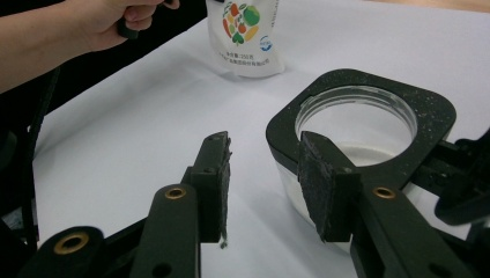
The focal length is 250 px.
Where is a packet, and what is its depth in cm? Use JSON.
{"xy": [240, 19], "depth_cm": 26.1}
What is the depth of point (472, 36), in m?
0.255
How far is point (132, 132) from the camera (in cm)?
31.4
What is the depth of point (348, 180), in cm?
7.2
